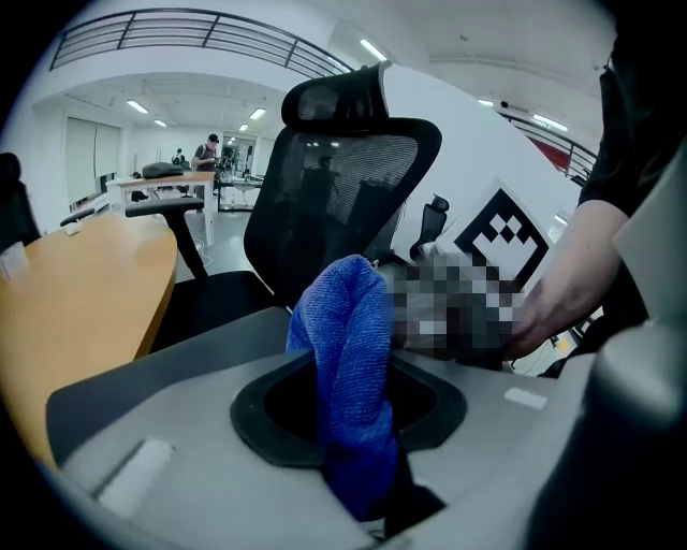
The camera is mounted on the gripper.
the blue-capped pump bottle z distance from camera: not in this picture
